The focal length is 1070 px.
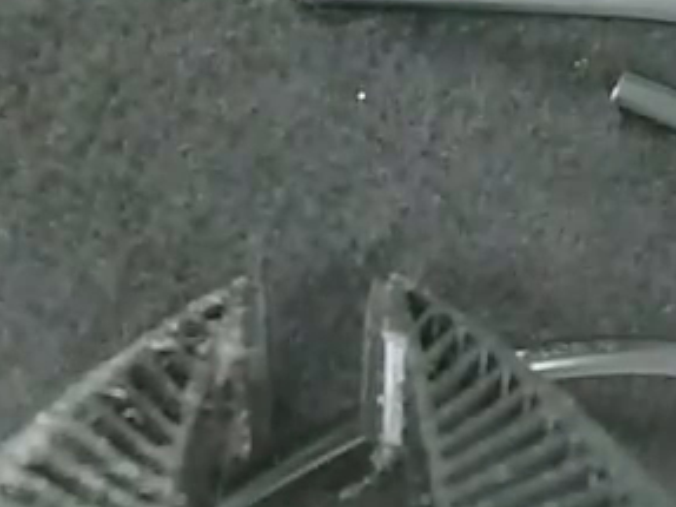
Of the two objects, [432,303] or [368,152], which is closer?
[432,303]

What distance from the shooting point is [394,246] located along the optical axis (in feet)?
0.519

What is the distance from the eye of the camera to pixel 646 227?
16.2cm

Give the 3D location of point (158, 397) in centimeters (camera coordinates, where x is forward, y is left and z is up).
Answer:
(11.1, 1.8, -1.5)

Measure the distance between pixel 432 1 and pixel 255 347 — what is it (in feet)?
0.190

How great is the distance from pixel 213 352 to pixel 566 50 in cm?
7.4

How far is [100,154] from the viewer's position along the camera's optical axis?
0.151 m

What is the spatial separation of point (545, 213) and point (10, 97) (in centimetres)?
7.9

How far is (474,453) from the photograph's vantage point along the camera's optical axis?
0.103 metres

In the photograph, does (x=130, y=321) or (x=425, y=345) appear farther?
(x=130, y=321)

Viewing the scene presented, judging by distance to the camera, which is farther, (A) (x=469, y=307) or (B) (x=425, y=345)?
(A) (x=469, y=307)

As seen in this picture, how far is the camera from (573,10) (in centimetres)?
15.3

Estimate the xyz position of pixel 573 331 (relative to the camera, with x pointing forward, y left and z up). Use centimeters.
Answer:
(16.2, -3.6, -1.2)

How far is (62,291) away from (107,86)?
30mm

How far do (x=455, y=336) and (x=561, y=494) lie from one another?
26mm

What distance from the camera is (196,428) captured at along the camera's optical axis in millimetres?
110

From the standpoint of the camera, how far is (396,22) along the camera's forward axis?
155mm

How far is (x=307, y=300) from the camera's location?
155 millimetres

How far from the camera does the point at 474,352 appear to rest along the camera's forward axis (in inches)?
4.58

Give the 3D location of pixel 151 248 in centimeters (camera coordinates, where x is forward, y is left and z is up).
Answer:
(15.4, 2.7, 0.1)

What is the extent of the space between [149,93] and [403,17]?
0.039m
